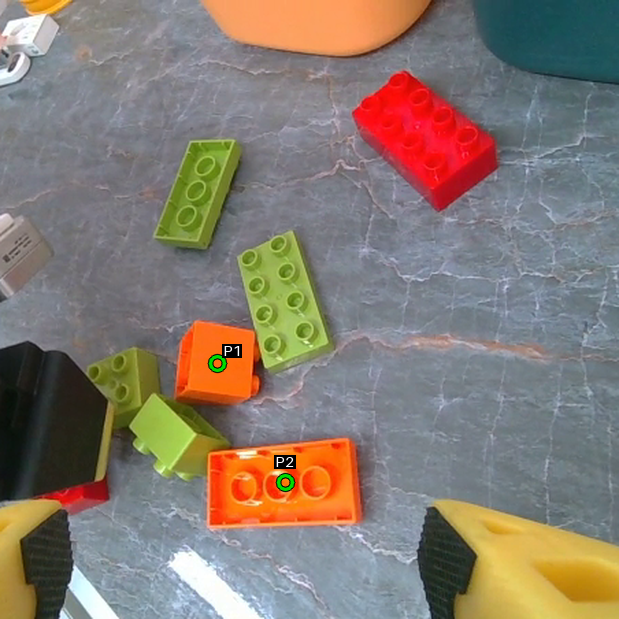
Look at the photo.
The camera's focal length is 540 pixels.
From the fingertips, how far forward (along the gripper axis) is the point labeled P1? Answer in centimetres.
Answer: 13.7cm
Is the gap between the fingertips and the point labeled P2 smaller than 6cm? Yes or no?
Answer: no
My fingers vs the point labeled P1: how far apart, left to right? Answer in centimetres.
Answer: left: 1.2cm
